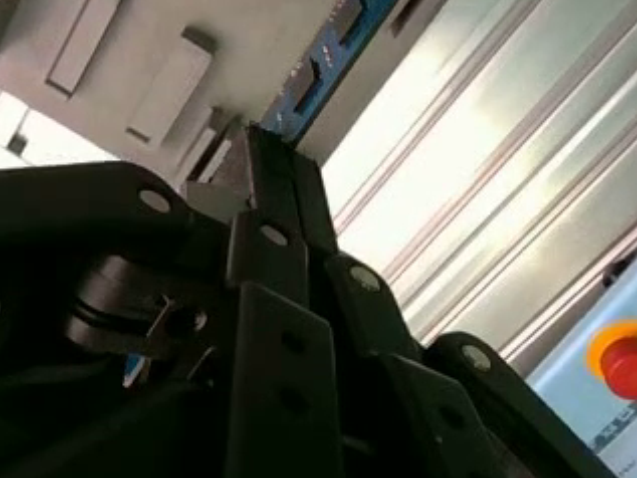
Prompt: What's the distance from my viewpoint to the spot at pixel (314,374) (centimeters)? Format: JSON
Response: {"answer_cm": 9.2}

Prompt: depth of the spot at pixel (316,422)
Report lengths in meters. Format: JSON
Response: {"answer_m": 0.085}

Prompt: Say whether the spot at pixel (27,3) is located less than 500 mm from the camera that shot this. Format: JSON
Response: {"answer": true}

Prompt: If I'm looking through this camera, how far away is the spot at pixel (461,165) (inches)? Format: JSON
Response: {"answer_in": 15.5}

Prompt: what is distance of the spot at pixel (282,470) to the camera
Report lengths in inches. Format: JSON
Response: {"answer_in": 3.0}

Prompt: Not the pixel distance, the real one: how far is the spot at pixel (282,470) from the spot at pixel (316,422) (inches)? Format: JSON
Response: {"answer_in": 0.4}

